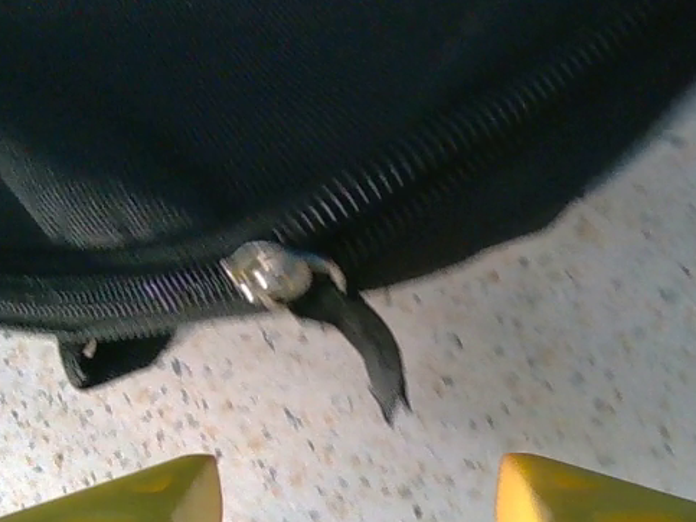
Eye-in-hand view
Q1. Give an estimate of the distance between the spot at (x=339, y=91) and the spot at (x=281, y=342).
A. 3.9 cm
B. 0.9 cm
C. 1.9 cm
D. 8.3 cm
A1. D

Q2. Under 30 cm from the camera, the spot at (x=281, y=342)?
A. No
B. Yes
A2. B

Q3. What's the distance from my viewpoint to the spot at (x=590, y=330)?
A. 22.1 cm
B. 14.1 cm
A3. B

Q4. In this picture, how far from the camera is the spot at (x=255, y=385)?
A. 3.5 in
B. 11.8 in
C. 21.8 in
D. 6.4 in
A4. D

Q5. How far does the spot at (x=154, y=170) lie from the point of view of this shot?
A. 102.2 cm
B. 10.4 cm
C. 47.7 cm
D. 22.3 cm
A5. B

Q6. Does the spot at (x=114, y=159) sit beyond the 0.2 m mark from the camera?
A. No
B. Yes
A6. A

